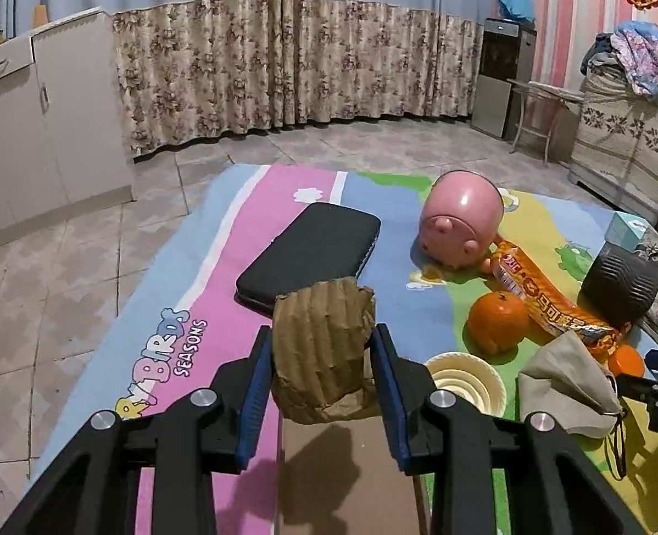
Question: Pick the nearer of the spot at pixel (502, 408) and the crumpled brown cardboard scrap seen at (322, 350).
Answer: The crumpled brown cardboard scrap seen at (322, 350)

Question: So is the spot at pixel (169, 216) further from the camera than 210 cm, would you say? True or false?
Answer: False

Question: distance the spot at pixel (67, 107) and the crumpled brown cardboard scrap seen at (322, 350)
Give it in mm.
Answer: 1547 mm

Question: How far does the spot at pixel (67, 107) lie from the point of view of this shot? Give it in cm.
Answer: 97.9 cm

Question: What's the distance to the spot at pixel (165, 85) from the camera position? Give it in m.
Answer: 1.640 m

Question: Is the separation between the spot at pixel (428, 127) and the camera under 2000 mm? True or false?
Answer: False

